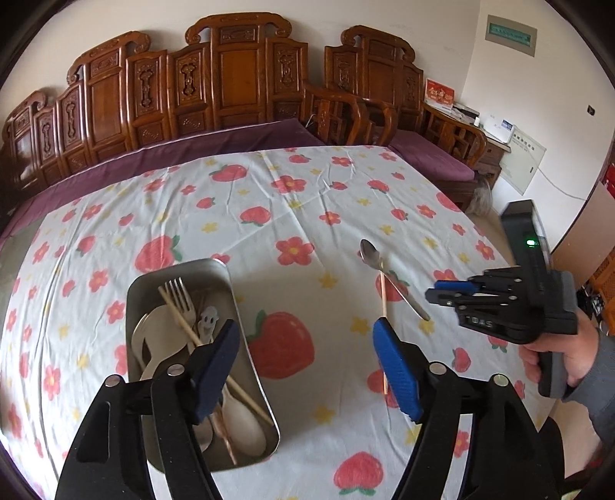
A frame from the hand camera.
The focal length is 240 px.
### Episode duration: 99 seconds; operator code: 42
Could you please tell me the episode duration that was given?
The episode duration given is 99 seconds.

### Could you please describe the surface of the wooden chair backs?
The dark wooden chair backs are decorated with carved panels.

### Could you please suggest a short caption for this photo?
Sorting utensils on a table

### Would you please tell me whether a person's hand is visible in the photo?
Yes, a hand is visible on the right side of the photo.

### Find the distance between the spot at (465,410) and the strawberry-print tablecloth at (327,200). Give it in millimeters. Use a full sentence.
The 3D distance between the spot at (465,410) and the strawberry-print tablecloth at (327,200) comes to 403 mm.

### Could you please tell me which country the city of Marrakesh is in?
Morocco

